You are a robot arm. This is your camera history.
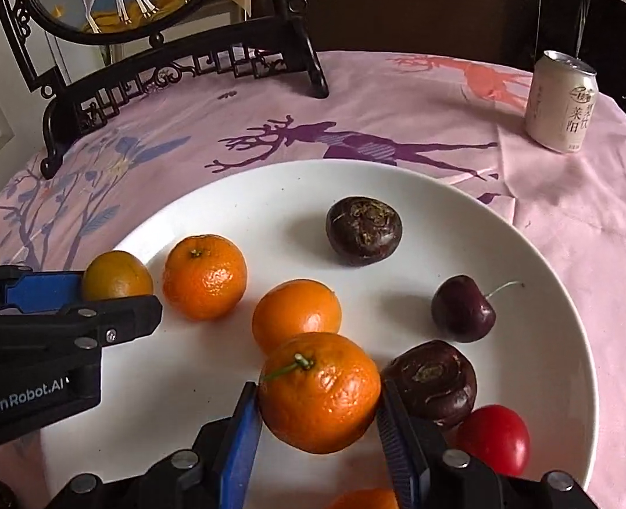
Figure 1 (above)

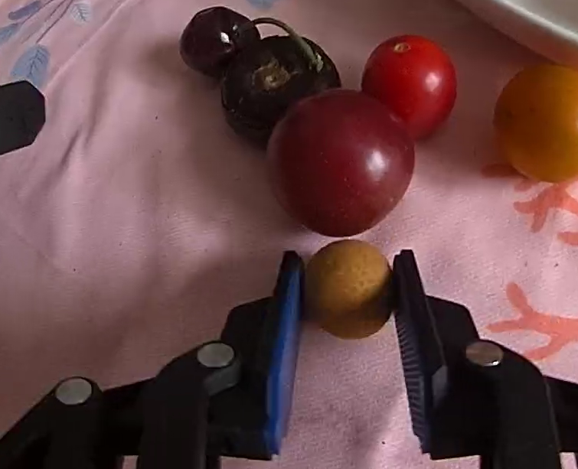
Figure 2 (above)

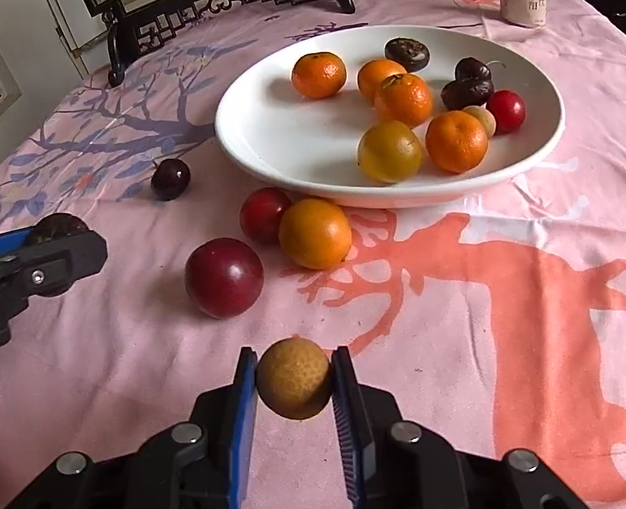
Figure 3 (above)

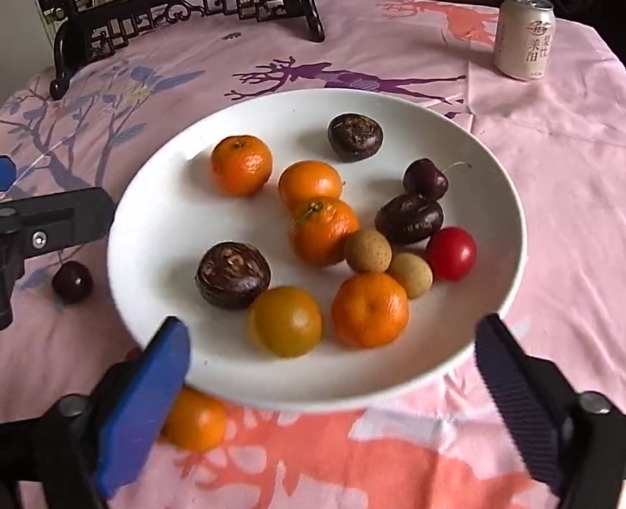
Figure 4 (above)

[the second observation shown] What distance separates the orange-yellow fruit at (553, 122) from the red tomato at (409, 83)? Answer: Around 43 millimetres, point to point.
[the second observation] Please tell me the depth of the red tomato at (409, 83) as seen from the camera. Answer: That's 126 millimetres.
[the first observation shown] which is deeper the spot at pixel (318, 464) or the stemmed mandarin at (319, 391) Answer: The spot at pixel (318, 464), it's more distant.
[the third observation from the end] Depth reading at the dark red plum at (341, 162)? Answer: I'd say 114 millimetres.
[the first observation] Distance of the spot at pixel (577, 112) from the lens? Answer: The camera is 235 millimetres from the spot at pixel (577, 112).
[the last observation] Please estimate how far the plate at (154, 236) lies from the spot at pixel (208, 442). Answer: Straight line: 142 millimetres.
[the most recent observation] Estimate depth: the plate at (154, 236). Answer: Its depth is about 260 millimetres.
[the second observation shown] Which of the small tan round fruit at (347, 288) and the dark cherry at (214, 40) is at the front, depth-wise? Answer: Should be the small tan round fruit.
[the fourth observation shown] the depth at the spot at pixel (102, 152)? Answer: 353 millimetres.
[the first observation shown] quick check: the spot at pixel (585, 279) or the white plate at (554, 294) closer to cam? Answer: Should be the white plate at (554, 294).
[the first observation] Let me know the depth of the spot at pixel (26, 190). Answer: Around 377 millimetres.
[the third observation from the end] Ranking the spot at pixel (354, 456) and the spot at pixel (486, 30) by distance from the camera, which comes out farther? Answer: I'd go with the spot at pixel (486, 30).
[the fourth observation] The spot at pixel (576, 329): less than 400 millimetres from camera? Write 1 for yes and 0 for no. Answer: 1
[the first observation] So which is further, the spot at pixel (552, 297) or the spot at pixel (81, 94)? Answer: The farther one is the spot at pixel (81, 94).
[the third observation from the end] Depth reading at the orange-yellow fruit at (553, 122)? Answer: Roughly 113 millimetres from the viewpoint.
